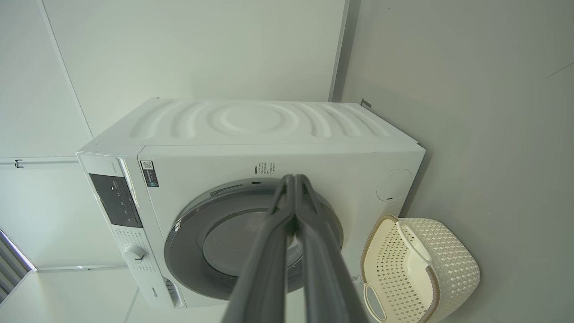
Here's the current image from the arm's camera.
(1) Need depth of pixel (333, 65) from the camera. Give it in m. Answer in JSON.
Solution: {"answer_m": 0.910}
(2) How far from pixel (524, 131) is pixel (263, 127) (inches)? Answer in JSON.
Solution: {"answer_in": 19.6}
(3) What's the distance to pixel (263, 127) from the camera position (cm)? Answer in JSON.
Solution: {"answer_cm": 55.5}
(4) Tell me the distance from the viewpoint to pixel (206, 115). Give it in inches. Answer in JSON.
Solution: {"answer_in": 22.6}
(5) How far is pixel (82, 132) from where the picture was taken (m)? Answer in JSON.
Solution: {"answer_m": 0.822}
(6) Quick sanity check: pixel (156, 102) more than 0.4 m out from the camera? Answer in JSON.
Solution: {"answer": true}
